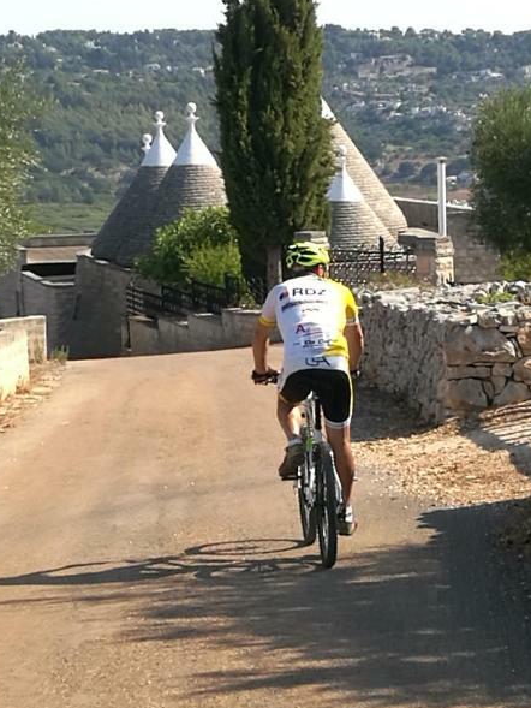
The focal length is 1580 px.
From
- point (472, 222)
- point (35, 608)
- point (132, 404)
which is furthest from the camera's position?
point (472, 222)

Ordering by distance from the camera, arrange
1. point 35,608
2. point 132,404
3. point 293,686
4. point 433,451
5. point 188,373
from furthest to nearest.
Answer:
point 188,373 → point 132,404 → point 433,451 → point 35,608 → point 293,686

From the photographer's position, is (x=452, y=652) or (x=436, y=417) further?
(x=436, y=417)

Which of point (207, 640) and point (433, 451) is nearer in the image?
point (207, 640)

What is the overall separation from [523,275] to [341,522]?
18.2m

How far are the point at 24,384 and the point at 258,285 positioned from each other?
15.9 meters

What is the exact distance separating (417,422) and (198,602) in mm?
6662

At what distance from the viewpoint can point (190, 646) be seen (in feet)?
21.2

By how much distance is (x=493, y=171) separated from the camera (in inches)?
1634

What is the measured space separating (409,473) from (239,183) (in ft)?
76.1

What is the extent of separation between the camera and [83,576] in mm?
8100

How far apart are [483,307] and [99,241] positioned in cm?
3332

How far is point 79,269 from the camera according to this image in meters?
47.7

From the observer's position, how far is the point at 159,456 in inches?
504

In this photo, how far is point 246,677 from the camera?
596cm

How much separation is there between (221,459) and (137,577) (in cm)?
427

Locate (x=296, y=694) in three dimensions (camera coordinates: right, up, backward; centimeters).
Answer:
(11, -122, -574)

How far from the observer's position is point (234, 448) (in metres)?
12.8

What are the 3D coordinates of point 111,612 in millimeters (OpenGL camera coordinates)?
(-699, -1169, -7174)

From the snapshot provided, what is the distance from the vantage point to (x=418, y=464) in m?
11.3

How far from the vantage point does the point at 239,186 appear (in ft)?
111

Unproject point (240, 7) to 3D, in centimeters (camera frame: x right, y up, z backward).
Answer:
(-52, 734, -3332)

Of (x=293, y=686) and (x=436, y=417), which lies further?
(x=436, y=417)
